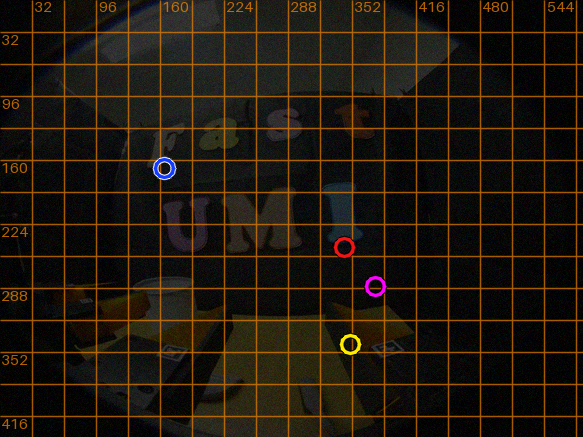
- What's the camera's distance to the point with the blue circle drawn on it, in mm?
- approximately 668 millimeters
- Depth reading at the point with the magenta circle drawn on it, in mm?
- approximately 620 millimeters
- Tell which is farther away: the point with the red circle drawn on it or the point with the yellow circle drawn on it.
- the point with the red circle drawn on it
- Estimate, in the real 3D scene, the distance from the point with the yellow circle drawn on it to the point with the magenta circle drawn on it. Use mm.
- approximately 642 millimeters
